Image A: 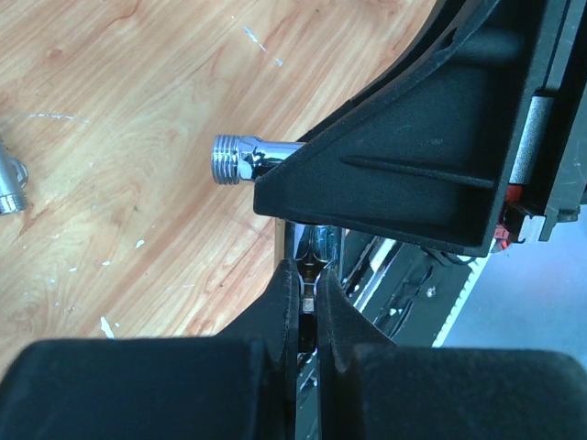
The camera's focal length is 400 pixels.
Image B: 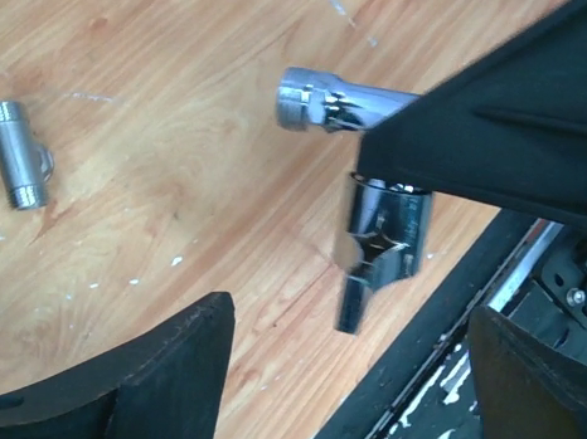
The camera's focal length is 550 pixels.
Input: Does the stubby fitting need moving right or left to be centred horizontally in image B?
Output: Right.
